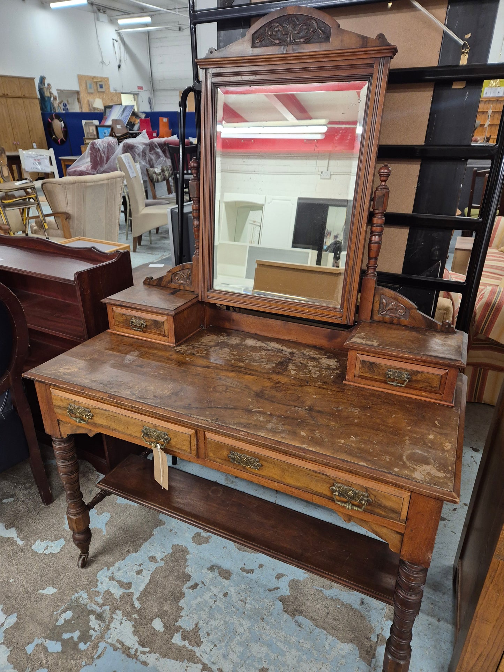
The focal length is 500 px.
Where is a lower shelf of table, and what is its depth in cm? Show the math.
Location: (261, 525)
Opposite edges: (111, 471), (396, 576)
Apparent size = √((396 − 111)² + (576 − 471)²) = 304 px
Real size ≈ 79.1 cm
Depth = focal length × real size ÷ apparent size = 500 × 79.1 ÷ 304 = 130.1 cm
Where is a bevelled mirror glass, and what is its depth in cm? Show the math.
Location: (290, 165)
Opposite edges: (274, 310), (303, 9)
Apparent size = √((303 − 274)² + (310 − 9)²) = 302 px
Real size ≈ 74.0 cm
Depth = focal length × real size ÷ apparent size = 500 × 74.0 ÷ 302 = 122.5 cm
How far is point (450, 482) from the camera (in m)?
0.886
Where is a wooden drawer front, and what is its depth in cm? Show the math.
Location: (308, 479)
Opposite edges: (207, 447), (406, 509)
Apparent size = √((406 − 207)² + (509 − 447)²) = 208 px
Real size ≈ 42.8 cm
Depth = focal length × real size ÷ apparent size = 500 × 42.8 ÷ 208 = 102.9 cm
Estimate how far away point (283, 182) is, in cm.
124.3
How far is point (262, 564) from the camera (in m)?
1.452
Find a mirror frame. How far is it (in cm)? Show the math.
Location: (295, 68)
Opposite edges: (282, 313), (303, 7)
Apparent size = √((303 − 282)² + (313 − 7)²) = 307 px
Real size ≈ 70.9 cm
Depth = focal length × real size ÷ apparent size = 500 × 70.9 ÷ 307 = 115.5 cm
